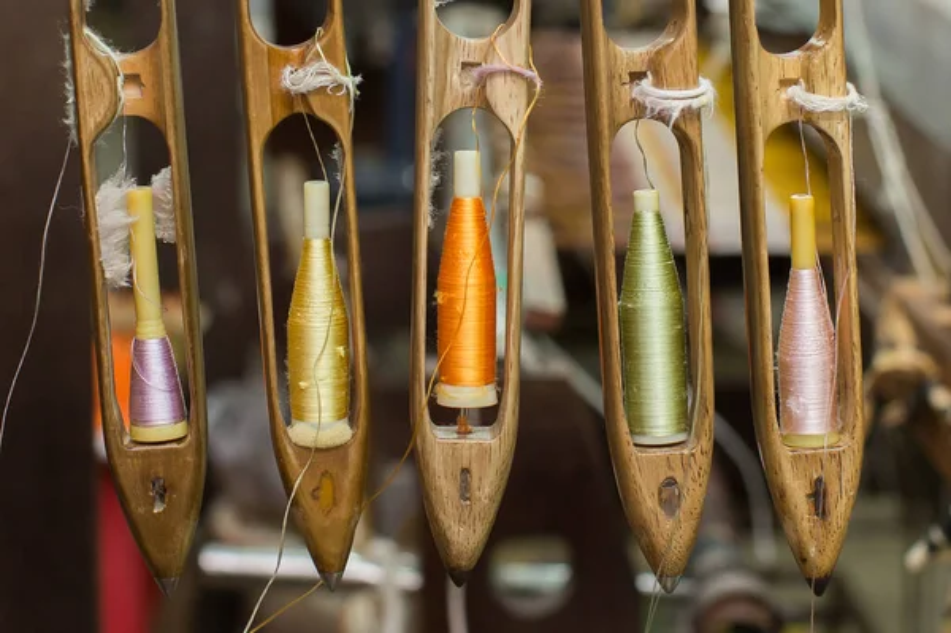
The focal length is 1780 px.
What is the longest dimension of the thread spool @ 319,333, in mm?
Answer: 96 millimetres
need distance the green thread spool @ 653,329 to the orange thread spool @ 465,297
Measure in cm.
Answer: 7.0 centimetres
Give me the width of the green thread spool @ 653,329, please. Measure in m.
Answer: 0.022 metres
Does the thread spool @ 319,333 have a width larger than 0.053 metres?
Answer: no
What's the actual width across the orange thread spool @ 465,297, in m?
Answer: 0.021 metres
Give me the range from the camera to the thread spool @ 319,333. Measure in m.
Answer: 0.650 metres
